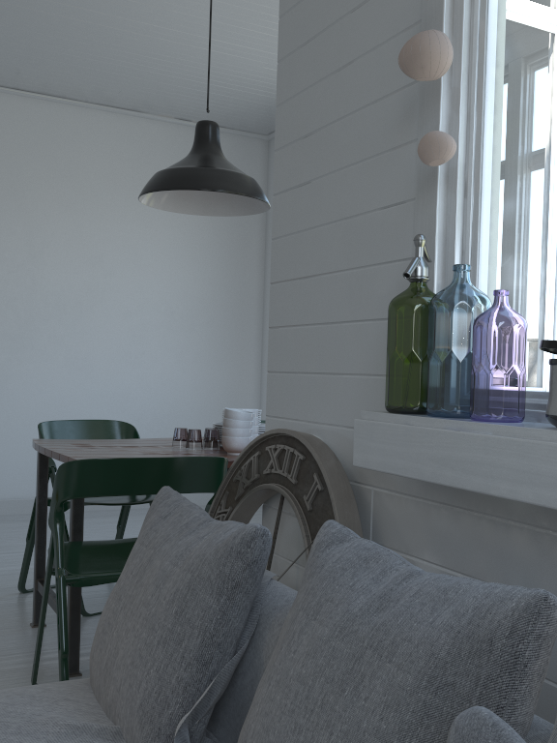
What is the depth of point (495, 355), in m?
1.690
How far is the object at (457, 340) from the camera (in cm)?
187.2
